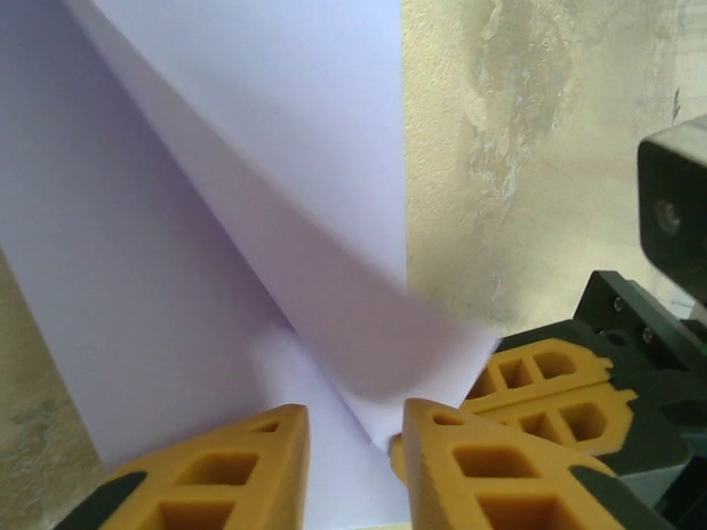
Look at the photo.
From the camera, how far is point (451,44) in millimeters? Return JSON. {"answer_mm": 130}
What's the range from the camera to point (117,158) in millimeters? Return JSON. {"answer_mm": 74}
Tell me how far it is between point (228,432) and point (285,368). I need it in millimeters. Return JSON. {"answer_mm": 36}
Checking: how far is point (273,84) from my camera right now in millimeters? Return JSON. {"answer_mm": 87}
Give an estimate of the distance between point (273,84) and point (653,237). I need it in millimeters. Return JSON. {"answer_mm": 111}
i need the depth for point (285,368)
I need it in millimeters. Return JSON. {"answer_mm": 112}
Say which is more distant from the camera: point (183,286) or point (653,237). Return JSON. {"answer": "point (653,237)"}
